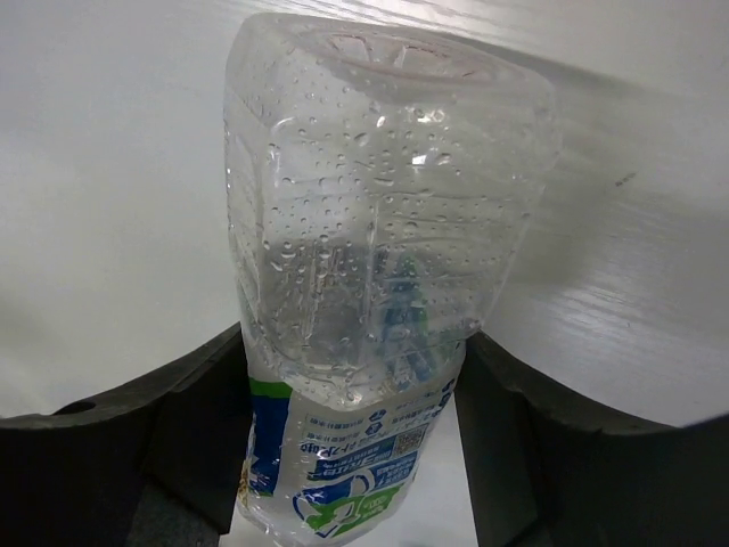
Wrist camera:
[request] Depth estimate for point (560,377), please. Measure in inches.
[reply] 7 in
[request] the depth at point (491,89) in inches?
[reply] 5 in
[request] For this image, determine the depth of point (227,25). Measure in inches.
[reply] 6 in
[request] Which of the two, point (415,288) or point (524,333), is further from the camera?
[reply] point (524,333)
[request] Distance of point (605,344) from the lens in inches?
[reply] 6 in
